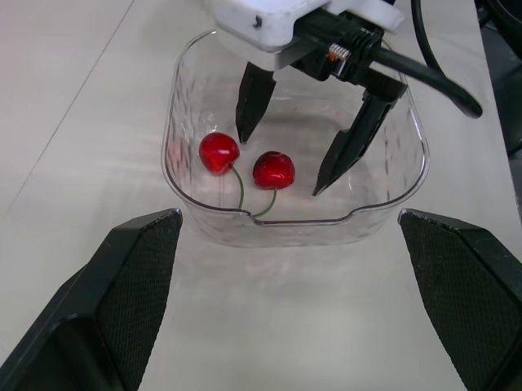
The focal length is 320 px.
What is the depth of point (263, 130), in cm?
27.8
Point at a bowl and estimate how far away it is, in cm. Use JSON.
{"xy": [308, 109], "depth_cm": 28.9}
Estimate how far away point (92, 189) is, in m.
0.255
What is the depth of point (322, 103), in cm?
29.2
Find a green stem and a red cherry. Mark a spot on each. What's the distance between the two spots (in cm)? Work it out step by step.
Green stem: at (272, 203), depth ~ 24.6 cm
Red cherry: at (218, 147), depth ~ 24.2 cm
Offset in the image plane ~ 5.9 cm
Depth offset = 24.6 - 24.2 = 0.4 cm
Straight-line distance = sqrt(offset in the image plane**2 + depth offset**2) = sqrt(5.9**2 + 0.4**2) = 5.9 cm
